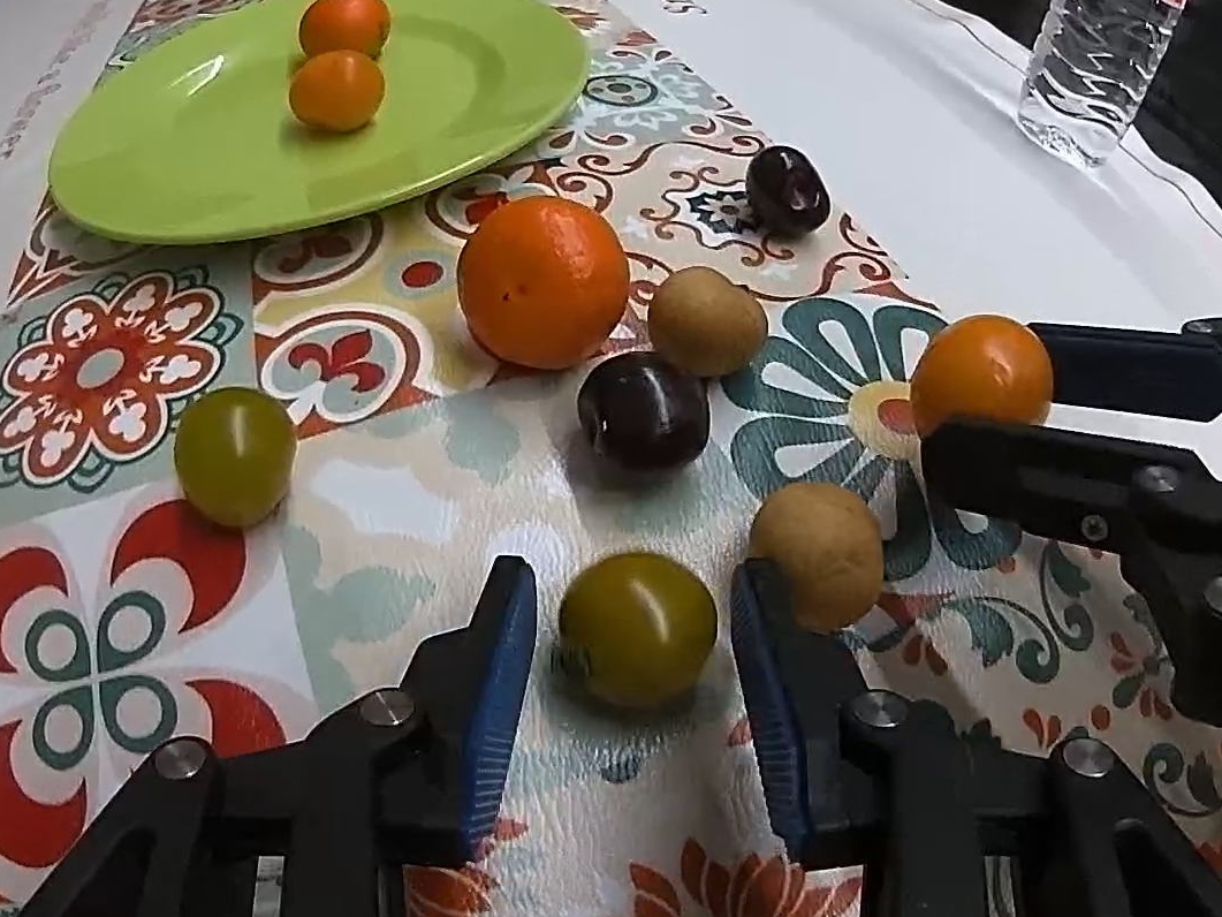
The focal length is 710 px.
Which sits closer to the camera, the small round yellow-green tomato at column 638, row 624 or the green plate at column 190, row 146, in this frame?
The small round yellow-green tomato
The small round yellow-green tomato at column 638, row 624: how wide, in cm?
2.6 cm
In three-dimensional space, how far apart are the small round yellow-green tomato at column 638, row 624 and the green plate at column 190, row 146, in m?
0.242 m
